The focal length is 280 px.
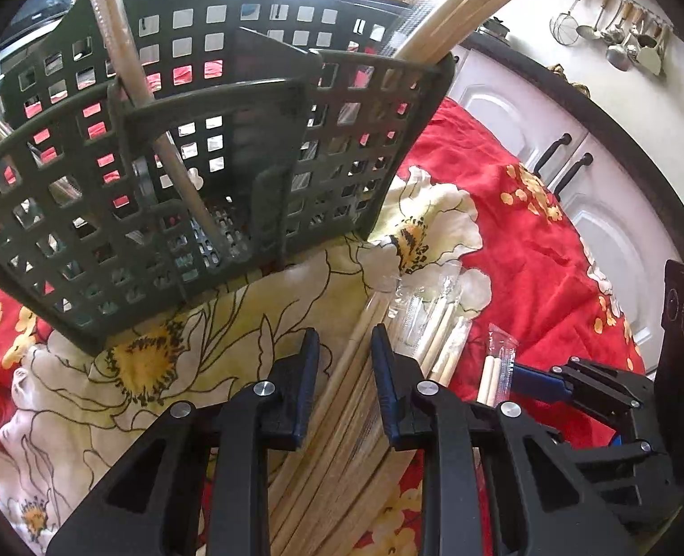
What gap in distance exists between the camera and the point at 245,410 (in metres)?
0.07

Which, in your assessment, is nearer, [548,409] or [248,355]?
[248,355]

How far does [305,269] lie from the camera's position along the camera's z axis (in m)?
0.13

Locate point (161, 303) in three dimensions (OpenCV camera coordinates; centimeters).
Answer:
(-7.4, 1.1, 9.7)

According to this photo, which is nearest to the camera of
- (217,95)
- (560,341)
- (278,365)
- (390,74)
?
(217,95)

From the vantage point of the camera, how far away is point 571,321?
0.570 feet

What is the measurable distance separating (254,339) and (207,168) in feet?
0.33

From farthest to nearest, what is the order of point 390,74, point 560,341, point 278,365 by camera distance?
1. point 560,341
2. point 278,365
3. point 390,74

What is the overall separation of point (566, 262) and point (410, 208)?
0.19m

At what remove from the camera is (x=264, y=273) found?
124 mm

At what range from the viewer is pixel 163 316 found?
10.0 cm

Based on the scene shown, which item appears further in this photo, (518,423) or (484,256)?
(484,256)

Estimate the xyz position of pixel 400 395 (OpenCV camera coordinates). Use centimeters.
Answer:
(1.8, 3.6, 7.7)

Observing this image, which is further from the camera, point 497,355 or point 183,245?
point 497,355

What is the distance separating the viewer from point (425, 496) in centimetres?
4.6

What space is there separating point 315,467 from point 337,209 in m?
0.11

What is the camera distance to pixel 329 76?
0.216 feet

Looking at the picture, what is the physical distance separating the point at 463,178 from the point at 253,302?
212mm

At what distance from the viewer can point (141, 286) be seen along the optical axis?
8.3 centimetres

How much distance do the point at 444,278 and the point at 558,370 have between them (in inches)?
3.75

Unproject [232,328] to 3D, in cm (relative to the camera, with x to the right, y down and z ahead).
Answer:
(-4.5, 2.1, 10.6)

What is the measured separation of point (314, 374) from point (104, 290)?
8.3 centimetres

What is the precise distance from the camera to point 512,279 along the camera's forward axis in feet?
0.58
